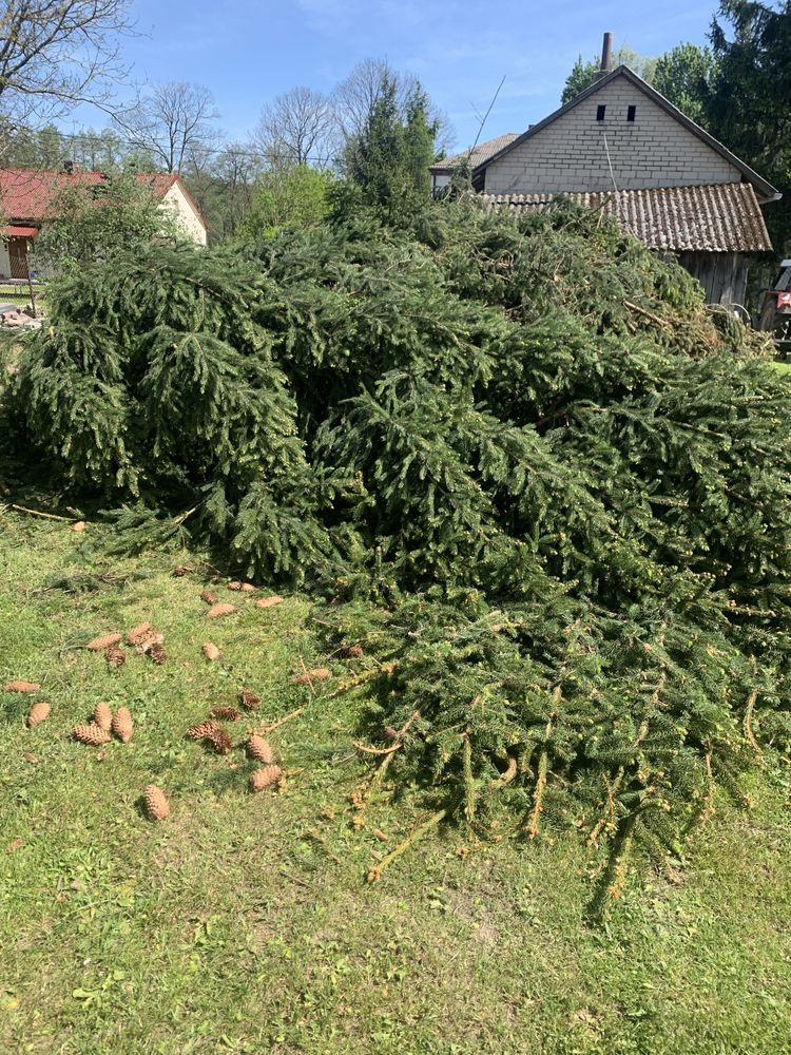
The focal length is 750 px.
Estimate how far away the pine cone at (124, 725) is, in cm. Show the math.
Opposite edges: (123, 706), (123, 743)
Real size ≈ 16.0 cm
Size in pixels = 743 - 706 = 37 px
Depth = focal length × real size / size in pixels = 750 × 16.0 / 37 = 324.3 cm
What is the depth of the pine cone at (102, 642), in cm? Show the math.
Opposite edges: (86, 649), (122, 635)
Real size ≈ 19.5 cm
Size in pixels = √((122 - 86)² + (649 - 635)²) = 39 px
Depth = focal length × real size / size in pixels = 750 × 19.5 / 39 = 375.0 cm
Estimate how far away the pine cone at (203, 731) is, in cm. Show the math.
Opposite edges: (186, 736), (218, 724)
Real size ≈ 14.9 cm
Size in pixels = √((218 - 186)² + (736 - 724)²) = 34 px
Depth = focal length × real size / size in pixels = 750 × 14.9 / 34 = 328.7 cm
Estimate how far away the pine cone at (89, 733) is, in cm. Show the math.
Opposite edges: (73, 737), (109, 734)
Real size ≈ 15.7 cm
Size in pixels = √((109 - 73)² + (737 - 734)²) = 36 px
Depth = focal length × real size / size in pixels = 750 × 15.7 / 36 = 327.1 cm
